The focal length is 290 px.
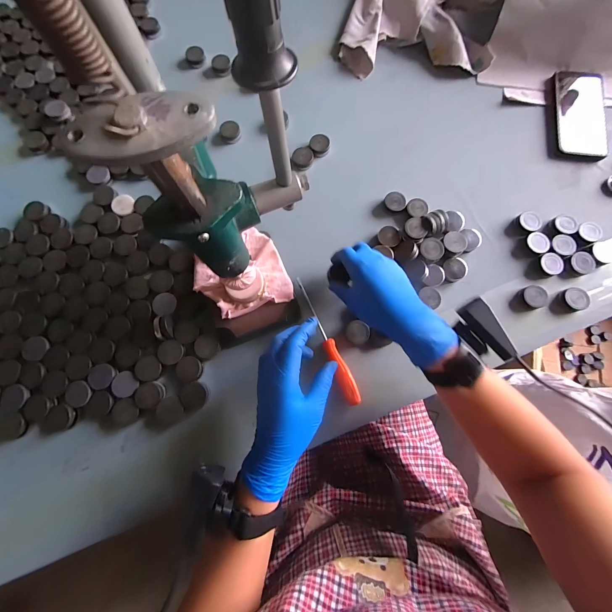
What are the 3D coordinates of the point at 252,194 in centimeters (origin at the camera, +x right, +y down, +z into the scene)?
(-4.7, -9.8, 25.2)

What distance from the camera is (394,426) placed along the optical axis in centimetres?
42.2

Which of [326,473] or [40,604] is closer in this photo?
[326,473]

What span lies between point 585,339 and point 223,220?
1456 millimetres

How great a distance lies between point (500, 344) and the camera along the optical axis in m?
0.30

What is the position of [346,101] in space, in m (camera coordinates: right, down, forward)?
(0.073, -0.365, 0.513)

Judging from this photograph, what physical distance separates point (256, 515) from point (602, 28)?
896 millimetres

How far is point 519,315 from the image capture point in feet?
1.35

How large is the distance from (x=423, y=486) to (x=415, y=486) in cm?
1.1

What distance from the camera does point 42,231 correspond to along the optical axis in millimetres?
426

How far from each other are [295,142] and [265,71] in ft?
1.21

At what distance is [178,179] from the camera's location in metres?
0.17

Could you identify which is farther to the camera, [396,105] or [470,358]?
[396,105]

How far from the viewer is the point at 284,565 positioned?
15.03 inches

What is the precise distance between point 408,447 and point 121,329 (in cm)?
43.5

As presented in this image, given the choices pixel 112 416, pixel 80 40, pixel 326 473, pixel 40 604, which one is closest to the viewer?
pixel 80 40

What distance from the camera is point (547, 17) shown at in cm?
47.4

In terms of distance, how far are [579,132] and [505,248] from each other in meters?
0.26

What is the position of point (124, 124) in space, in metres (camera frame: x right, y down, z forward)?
(-0.085, -0.085, 0.134)

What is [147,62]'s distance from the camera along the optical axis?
0.657ft

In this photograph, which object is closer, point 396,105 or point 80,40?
point 80,40

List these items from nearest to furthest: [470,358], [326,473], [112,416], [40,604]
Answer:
[470,358] → [112,416] → [326,473] → [40,604]

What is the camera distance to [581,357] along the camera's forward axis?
107.9 centimetres
